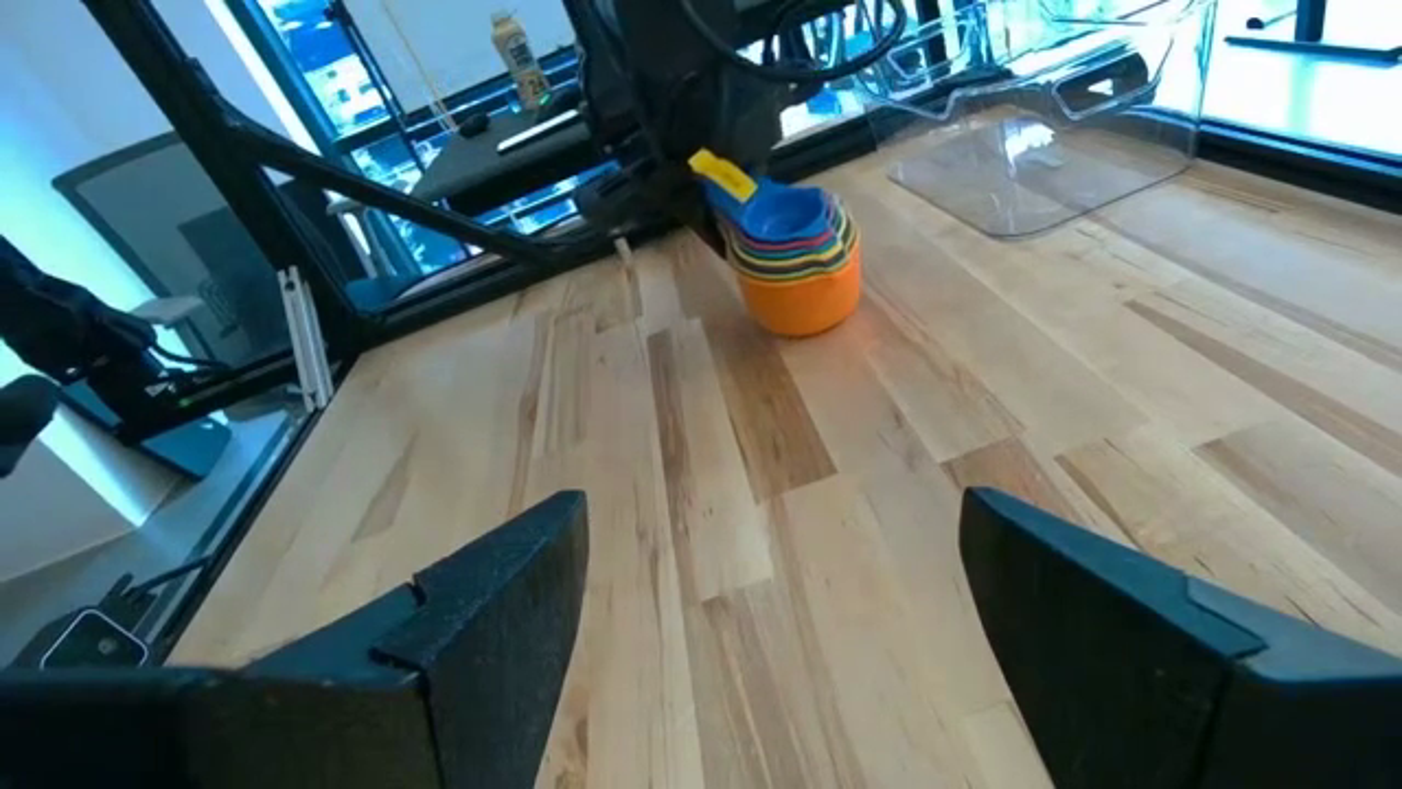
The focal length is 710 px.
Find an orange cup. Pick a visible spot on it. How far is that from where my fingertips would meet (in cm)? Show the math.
Where the fingertips would meet: pixel (783, 518), depth ≈ 10.9 cm
Orange cup: pixel (805, 305), depth ≈ 44.9 cm
Forward = object depth - fingertip depth = 44.9 - 10.9 = 34.0 cm
Right of the fingertips ≈ 4.6 cm
Down from the fingertips ≈ -7.6 cm
Total distance = √(forward² + right² + down²) = √(34.0² + 4.6² + (-7.6)²) = 35.1 cm
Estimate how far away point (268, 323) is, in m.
2.074
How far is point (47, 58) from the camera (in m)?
1.990
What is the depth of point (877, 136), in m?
0.683
